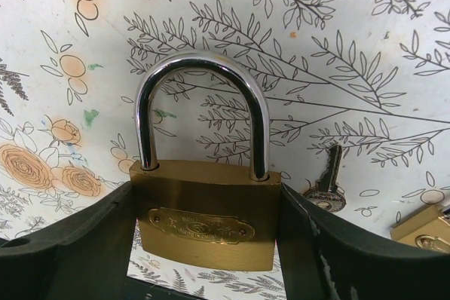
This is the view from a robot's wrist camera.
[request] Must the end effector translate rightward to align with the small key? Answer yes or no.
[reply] yes
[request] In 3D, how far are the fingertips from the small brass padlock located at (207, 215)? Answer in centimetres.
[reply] 2.5cm
